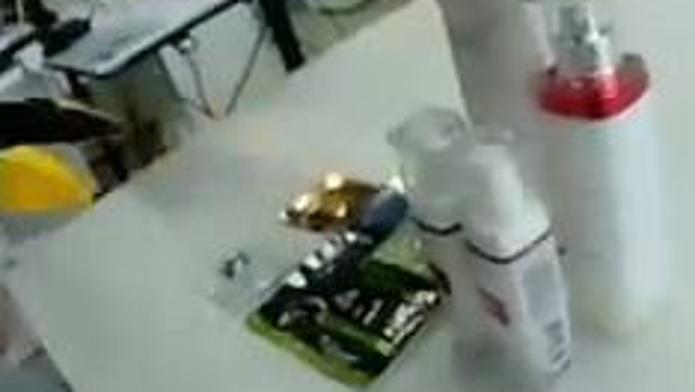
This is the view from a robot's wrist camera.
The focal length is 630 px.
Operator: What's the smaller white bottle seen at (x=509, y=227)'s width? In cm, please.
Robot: 3 cm
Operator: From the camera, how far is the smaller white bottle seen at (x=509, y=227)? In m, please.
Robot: 0.23 m
